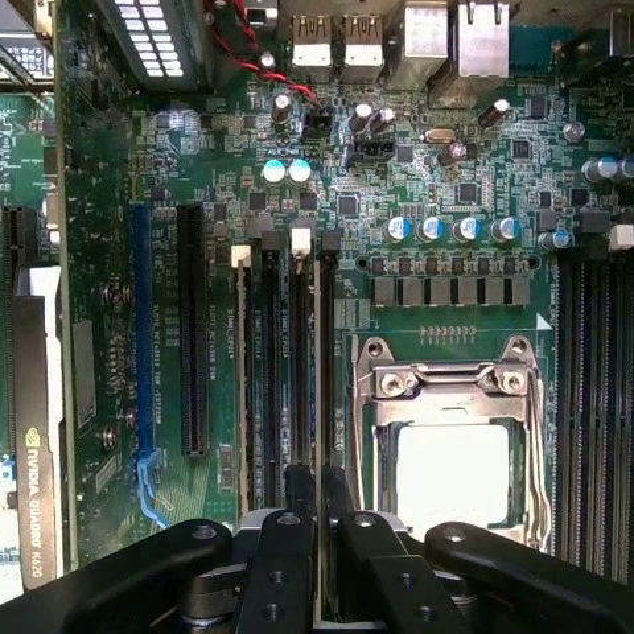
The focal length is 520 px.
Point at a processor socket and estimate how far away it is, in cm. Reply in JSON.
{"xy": [447, 457], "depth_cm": 19.3}
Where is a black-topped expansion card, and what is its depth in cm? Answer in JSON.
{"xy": [38, 435], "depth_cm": 12.3}
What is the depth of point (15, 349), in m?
0.123
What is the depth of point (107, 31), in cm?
14.5
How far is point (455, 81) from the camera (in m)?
0.170
